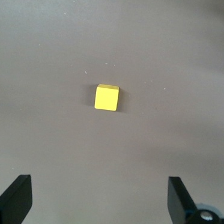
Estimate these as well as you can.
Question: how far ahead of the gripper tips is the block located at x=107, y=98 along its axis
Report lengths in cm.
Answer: 36.6cm

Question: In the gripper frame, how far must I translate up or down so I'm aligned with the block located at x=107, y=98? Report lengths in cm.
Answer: 1.6cm up

